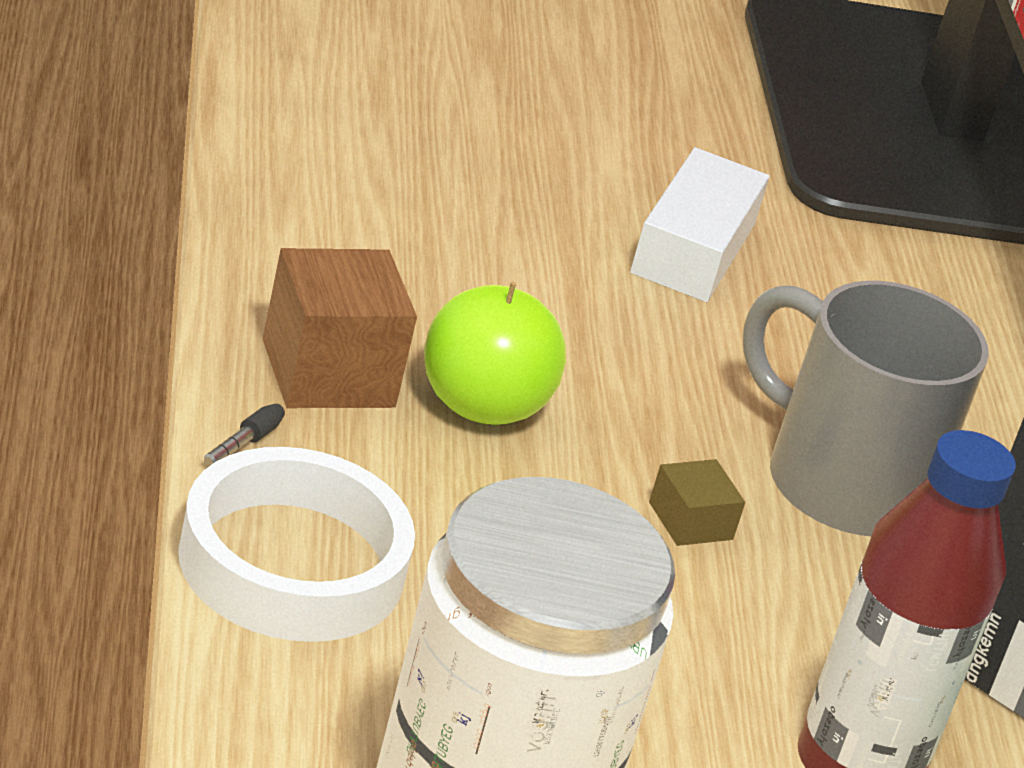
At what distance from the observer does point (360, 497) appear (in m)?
1.252

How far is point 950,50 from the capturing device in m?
1.613

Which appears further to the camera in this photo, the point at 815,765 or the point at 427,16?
the point at 427,16

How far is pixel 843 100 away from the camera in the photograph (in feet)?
5.323

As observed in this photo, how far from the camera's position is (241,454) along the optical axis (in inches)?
49.11

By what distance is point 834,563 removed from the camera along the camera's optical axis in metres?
1.313

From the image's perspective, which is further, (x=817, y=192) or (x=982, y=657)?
(x=817, y=192)

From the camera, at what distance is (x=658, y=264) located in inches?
57.24

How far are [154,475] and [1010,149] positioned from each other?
3.790 feet

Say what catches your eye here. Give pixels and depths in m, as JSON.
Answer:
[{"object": "bottle", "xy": [914, 615], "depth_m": 1.137}]

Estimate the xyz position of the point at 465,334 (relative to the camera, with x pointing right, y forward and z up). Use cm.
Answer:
(-2.0, 130.7, 2.1)

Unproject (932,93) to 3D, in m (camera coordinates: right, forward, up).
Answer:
(0.227, 1.635, 0.157)

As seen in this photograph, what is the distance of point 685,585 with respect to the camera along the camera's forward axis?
50.35 inches

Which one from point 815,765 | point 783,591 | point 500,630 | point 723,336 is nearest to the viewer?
point 500,630

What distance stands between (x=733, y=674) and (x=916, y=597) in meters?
0.128

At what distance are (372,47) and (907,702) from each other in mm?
563

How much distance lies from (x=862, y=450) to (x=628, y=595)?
0.278 meters

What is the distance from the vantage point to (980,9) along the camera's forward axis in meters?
1.572
